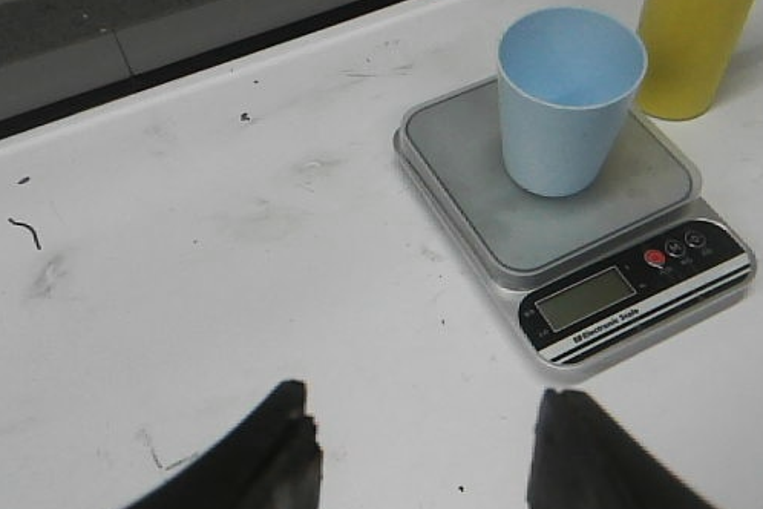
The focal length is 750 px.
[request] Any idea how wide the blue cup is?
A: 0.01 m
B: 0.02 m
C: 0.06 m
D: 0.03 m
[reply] C
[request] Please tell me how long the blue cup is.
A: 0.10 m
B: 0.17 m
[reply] A
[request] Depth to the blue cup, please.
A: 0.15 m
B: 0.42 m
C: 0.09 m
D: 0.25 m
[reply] B
